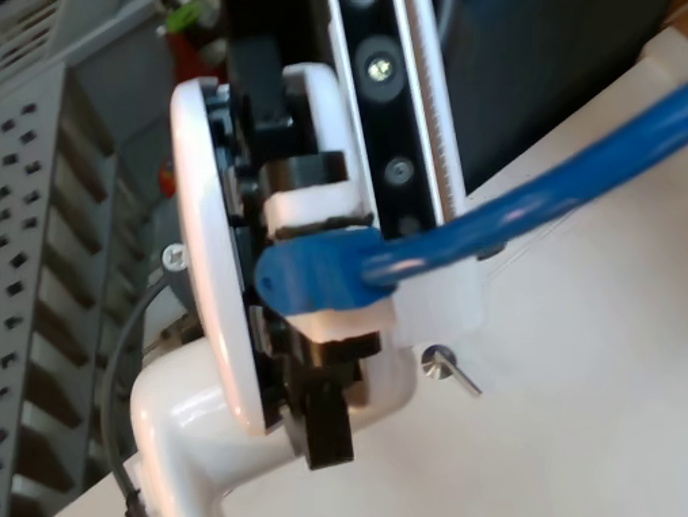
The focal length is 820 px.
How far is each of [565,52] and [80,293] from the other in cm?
207.2

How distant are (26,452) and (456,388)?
1.572 m

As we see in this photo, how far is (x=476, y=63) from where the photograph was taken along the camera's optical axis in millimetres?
1168

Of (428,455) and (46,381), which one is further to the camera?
(46,381)

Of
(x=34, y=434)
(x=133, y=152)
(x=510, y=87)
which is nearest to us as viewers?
(x=510, y=87)

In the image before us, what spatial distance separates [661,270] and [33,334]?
1.903 m

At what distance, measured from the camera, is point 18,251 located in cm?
272.3

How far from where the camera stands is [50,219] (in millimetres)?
2809

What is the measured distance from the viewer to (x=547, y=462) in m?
1.522

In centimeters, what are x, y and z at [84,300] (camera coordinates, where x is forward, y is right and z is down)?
(291.8, -91.1, 14.8)

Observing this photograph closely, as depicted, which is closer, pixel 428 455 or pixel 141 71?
pixel 428 455

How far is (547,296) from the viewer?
1.619 metres

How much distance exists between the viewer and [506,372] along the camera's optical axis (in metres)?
1.570

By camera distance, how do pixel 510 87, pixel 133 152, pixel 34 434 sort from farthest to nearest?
pixel 133 152, pixel 34 434, pixel 510 87

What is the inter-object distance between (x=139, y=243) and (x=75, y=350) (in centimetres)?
66.2

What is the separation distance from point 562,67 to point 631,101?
39.4cm

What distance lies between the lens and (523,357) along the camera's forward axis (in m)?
1.580

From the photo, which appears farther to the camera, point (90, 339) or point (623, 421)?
point (90, 339)

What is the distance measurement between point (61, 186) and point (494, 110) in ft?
6.464

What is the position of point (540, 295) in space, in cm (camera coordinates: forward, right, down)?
(161.9, 38.5, 7.2)

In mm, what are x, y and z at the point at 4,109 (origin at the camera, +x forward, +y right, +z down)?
(2883, -1174, -517)

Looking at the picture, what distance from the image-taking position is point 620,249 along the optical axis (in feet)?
5.416

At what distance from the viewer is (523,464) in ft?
4.982
